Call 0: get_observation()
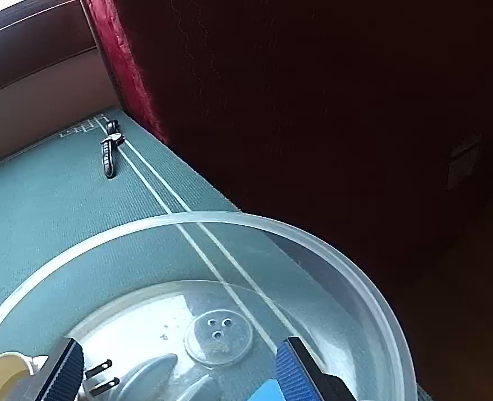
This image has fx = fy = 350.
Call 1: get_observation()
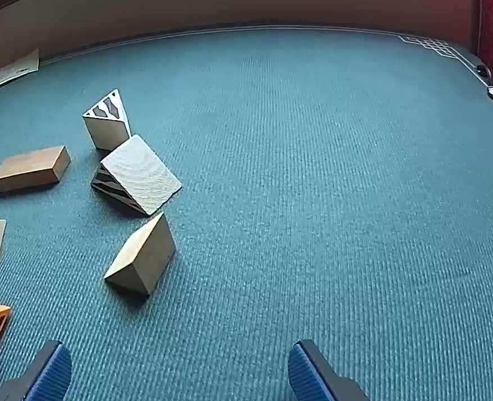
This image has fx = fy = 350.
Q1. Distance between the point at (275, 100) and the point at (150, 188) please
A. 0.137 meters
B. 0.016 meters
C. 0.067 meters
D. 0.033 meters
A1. A

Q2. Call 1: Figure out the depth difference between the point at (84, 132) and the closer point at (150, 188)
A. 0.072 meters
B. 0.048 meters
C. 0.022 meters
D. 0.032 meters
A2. A

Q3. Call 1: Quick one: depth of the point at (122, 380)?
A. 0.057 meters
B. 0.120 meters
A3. B

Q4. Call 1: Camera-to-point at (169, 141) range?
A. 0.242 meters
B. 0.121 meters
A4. A

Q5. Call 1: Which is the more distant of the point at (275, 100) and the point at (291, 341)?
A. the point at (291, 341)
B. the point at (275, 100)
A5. B

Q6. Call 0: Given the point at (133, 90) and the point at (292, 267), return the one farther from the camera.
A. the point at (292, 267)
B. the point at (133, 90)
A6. B

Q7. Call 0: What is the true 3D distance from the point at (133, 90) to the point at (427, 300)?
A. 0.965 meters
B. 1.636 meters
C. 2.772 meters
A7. A

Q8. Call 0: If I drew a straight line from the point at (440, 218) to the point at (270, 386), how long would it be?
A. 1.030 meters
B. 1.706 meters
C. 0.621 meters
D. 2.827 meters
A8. A

